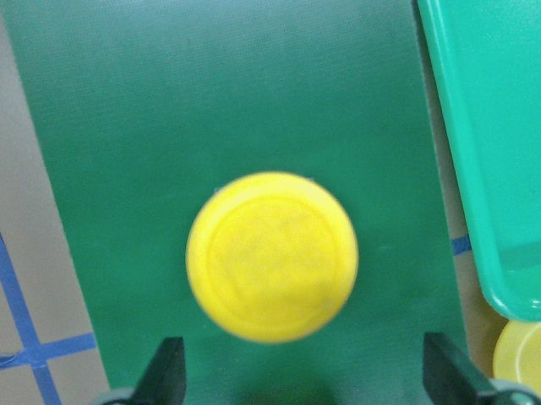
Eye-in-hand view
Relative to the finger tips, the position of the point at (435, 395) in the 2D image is lower.
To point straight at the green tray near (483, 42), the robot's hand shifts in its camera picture up.
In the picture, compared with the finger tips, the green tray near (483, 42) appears higher.
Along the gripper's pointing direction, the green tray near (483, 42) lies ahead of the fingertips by 2.7 in.
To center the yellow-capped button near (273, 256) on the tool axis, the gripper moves 0.4 in left and 1.6 in up.
